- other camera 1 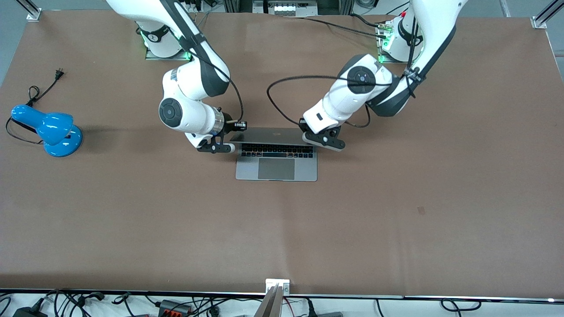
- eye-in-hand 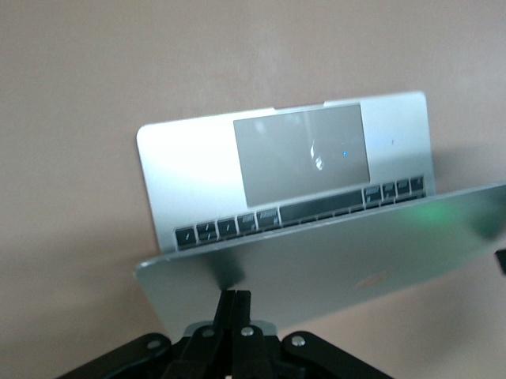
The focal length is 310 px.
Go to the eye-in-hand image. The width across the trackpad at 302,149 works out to 82 mm.
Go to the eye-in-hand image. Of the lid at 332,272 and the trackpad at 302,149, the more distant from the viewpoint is the trackpad.
